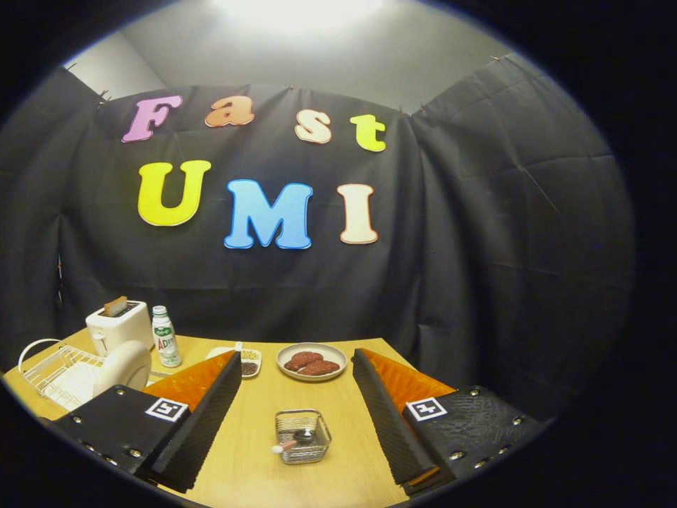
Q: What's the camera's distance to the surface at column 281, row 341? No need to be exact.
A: The range from the camera to the surface at column 281, row 341 is 88 centimeters.
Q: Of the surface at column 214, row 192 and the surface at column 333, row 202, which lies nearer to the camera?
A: Between the surface at column 333, row 202 and the surface at column 214, row 192, the nearer to the camera turns out to be the surface at column 214, row 192.
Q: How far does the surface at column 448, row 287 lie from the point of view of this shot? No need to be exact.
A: Along the camera's viewing axis, the surface at column 448, row 287 is 98 centimeters out.
